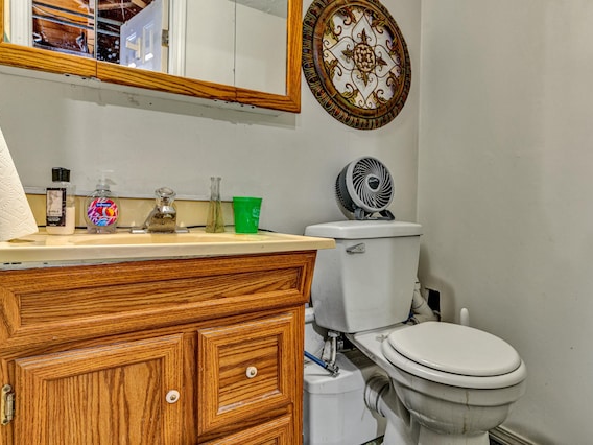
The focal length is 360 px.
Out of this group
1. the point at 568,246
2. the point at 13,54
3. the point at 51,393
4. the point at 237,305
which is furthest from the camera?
the point at 568,246

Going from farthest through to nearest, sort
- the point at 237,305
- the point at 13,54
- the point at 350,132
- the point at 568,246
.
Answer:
the point at 350,132 > the point at 568,246 > the point at 13,54 > the point at 237,305

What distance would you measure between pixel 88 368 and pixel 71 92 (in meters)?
0.79

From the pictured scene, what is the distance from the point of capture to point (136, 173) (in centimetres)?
112

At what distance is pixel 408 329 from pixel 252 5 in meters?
1.23

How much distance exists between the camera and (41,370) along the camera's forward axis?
0.61m

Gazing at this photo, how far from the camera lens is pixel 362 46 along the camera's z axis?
5.10ft

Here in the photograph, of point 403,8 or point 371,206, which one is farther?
point 403,8

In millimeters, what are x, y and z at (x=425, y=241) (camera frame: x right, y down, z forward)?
(614, 92, 1696)

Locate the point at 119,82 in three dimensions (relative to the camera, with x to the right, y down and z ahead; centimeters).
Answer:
(-50, -39, 104)

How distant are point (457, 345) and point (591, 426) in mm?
563

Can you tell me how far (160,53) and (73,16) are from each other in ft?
0.75

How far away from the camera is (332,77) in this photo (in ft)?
4.82

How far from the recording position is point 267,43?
130cm

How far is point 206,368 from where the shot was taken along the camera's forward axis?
2.46 ft

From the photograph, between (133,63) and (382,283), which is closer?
(133,63)

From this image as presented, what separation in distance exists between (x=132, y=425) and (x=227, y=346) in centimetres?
21

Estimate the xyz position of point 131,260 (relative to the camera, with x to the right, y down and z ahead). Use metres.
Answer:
(-0.30, 0.07, 0.67)

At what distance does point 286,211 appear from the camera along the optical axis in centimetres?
139

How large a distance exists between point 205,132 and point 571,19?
129 cm

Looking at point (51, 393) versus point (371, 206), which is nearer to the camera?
point (51, 393)

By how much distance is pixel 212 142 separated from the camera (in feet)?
4.07

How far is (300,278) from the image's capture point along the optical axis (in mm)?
889
